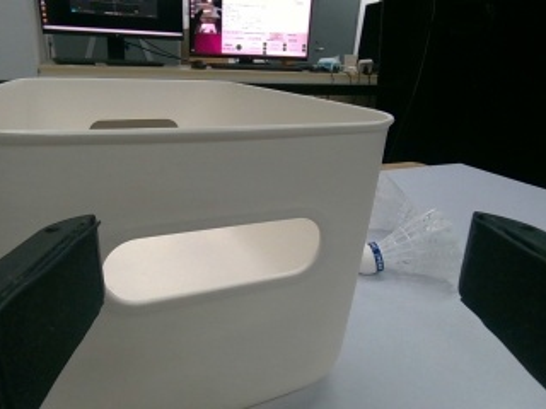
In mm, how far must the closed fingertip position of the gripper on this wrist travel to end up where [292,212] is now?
33

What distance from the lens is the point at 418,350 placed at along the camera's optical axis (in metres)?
0.244

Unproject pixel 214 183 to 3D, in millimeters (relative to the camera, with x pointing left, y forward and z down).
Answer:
(20, 125, -7)

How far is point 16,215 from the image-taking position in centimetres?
10.4

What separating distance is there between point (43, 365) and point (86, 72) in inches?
55.88

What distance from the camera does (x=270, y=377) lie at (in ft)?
0.588

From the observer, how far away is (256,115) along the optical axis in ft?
0.974

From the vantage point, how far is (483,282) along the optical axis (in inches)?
3.47

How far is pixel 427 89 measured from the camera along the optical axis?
58.32 inches

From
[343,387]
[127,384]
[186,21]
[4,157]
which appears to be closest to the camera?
[4,157]

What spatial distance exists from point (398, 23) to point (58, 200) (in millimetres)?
1622

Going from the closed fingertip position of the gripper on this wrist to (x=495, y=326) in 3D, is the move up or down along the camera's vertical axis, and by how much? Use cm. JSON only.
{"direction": "down", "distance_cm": 2.0}

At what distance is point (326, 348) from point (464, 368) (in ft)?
0.325

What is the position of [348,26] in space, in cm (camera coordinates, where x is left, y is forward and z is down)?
(-59.2, 296.6, -140.7)

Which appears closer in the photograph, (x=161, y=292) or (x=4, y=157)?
(x=4, y=157)

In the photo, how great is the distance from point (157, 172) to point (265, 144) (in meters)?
0.038

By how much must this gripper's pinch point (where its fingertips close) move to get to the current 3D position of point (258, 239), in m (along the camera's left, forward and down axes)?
(0.013, 0.199, 0.023)

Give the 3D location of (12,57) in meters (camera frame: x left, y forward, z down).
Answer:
(0.828, 1.097, -0.471)

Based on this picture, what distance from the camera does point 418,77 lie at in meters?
1.480

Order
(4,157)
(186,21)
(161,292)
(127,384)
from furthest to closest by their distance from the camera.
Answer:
(186,21)
(161,292)
(127,384)
(4,157)

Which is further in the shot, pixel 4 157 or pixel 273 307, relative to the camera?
pixel 273 307

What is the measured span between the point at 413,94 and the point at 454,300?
1370 mm

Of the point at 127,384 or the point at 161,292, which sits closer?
the point at 127,384

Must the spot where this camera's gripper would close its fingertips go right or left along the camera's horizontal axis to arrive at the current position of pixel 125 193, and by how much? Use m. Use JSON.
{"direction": "left", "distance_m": 0.047}

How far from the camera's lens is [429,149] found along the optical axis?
1535 millimetres

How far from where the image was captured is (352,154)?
0.494 feet

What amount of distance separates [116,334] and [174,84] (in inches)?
10.76
